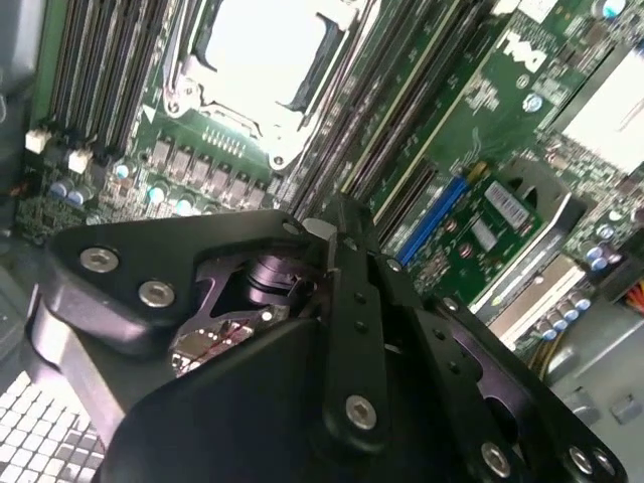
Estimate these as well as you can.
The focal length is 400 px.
is point 404,315 behind point 353,46 depth-wise -> no
which one is more distant point 352,64 or point 320,302 -> point 352,64
Compute the depth of point 439,284 in camera coordinates. (Unit: centimetres) -> 18.2 centimeters
Tell me the distance between the camera and point 408,387. (Unit: centimetres) -> 8.5 centimeters
